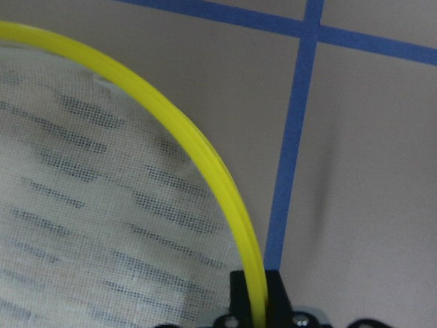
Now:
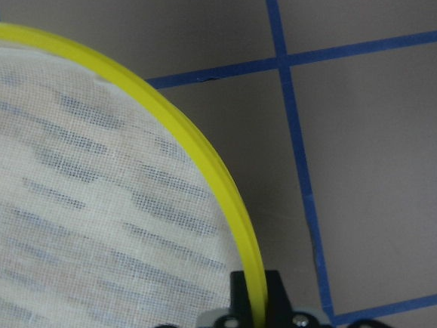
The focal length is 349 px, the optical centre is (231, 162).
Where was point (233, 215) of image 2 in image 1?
moved
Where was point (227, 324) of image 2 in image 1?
on the gripper
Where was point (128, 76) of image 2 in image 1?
moved
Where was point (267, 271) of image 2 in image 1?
on the gripper
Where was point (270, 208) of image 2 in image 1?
out of view
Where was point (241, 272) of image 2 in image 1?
moved
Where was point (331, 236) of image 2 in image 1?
out of view
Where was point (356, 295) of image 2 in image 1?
out of view
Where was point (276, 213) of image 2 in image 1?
out of view
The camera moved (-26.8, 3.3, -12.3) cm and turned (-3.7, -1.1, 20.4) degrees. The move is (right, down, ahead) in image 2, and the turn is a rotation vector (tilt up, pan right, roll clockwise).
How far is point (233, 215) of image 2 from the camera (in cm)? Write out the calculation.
Same point in image 1: it moved, so can't triangulate
Depth ≈ 12.6 cm
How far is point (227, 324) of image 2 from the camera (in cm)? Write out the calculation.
Same point in image 1: it moves with the camera, so can't triangulate
Depth ≈ 11.2 cm
